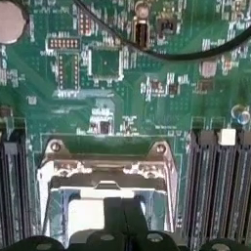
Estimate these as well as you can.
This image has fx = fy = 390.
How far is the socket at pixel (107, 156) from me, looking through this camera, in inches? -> Around 8.3 inches
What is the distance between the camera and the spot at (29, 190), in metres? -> Around 0.216 metres
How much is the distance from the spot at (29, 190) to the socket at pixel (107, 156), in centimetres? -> Around 4.9 centimetres
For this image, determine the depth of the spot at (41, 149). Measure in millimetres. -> Around 209 millimetres
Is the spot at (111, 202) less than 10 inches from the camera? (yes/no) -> Yes
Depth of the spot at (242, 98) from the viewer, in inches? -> Around 8.0 inches
